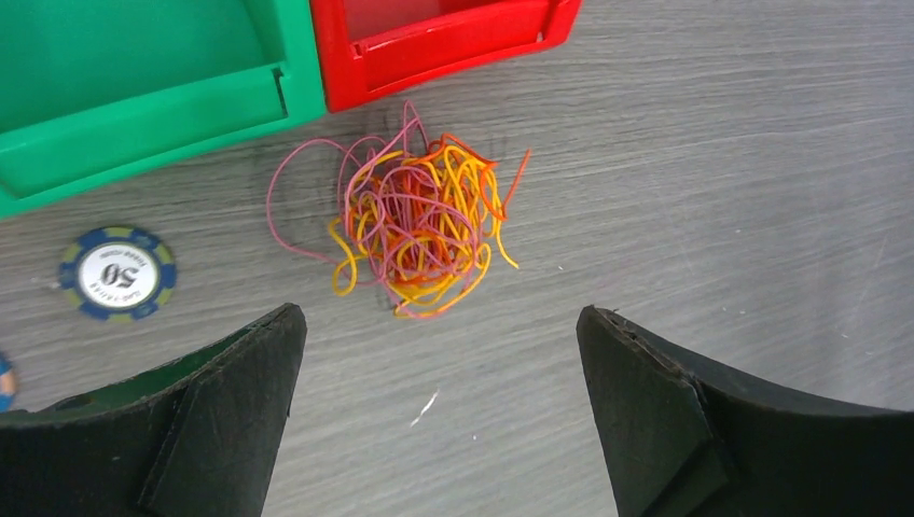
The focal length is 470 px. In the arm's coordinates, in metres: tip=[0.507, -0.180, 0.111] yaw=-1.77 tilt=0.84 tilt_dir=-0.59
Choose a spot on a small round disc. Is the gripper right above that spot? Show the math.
Small round disc: pixel (119, 271)
Going straight down, the gripper lands at: (394, 287)
Gap right in the image: about -0.108 m
Gap up in the image: about 0.008 m
Image right, in the arm's axes = (cos(yaw), sin(yaw)) = (cos(-1.77), sin(-1.77)) = (-0.198, -0.980)
Image up, in the arm's axes = (-sin(yaw), cos(yaw)) = (0.980, -0.198)
Move = gap right * image right + gap up * image up = -0.108 * (-0.198, -0.980) + 0.008 * (0.980, -0.198) = (0.029, 0.104) m
Goal = tip + move = (0.507, -0.180) + (0.029, 0.104) = (0.536, -0.076) m
Length of the move = sqrt(0.029^2 + 0.104^2) = 0.108 m
Lined up (within 0.02 m)? 0.108 >= 0.02, so no
